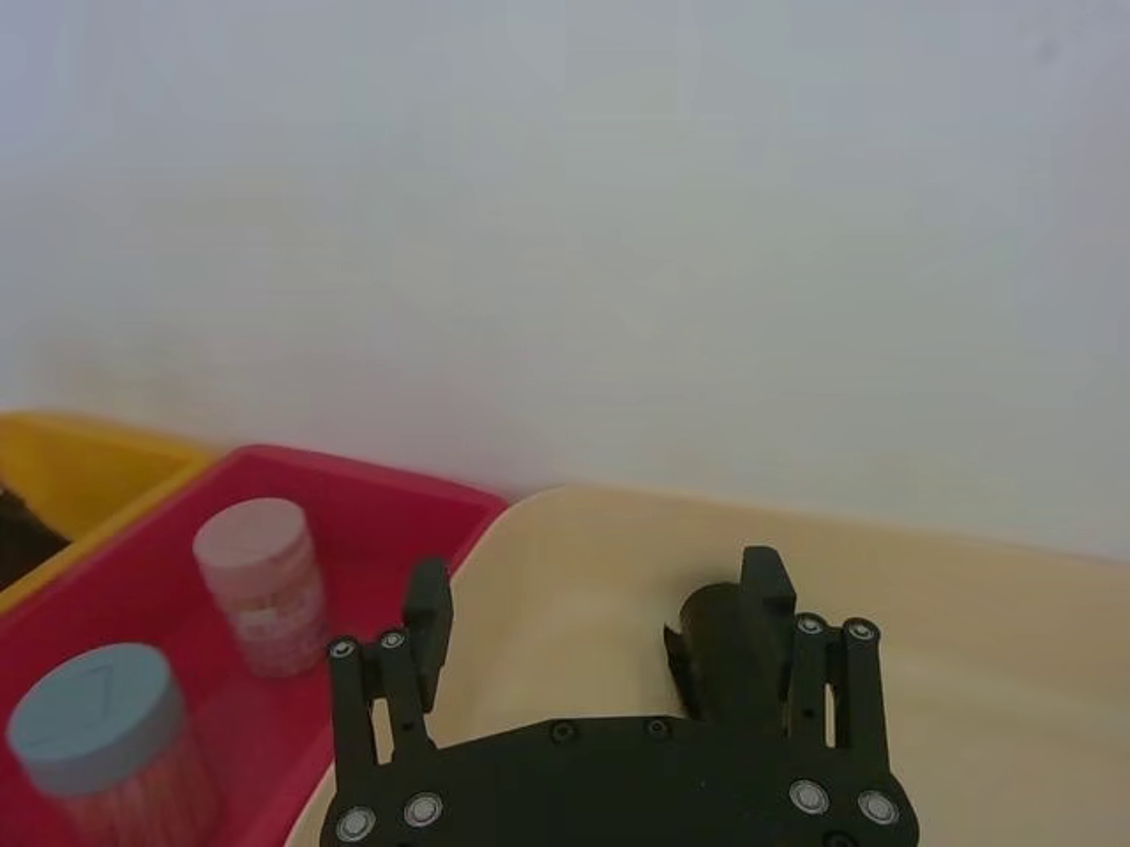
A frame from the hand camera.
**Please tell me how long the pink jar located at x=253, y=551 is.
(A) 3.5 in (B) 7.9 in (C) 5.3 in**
A

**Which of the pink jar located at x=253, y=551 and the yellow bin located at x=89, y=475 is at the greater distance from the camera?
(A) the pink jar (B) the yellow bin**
B

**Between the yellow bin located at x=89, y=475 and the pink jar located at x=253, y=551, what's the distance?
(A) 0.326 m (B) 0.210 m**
B

